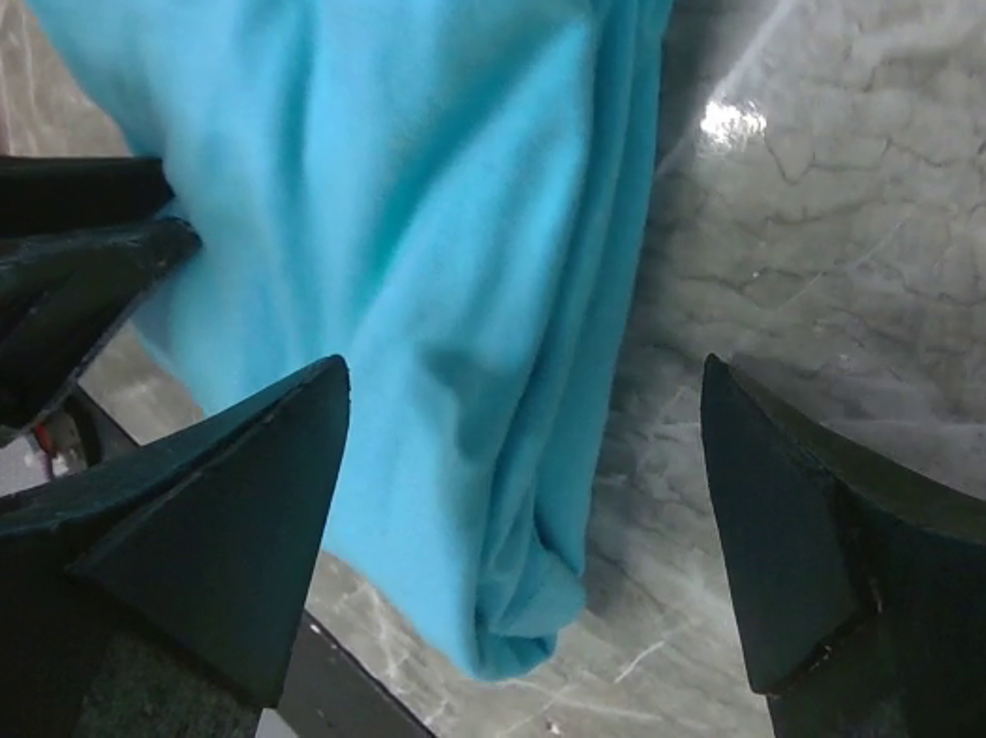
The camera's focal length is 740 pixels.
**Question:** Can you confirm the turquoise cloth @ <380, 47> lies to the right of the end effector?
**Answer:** no

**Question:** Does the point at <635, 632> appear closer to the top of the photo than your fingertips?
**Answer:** no

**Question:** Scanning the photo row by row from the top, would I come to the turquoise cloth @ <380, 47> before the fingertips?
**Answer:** yes

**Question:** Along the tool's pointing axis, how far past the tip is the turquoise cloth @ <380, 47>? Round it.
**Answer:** 0.03m

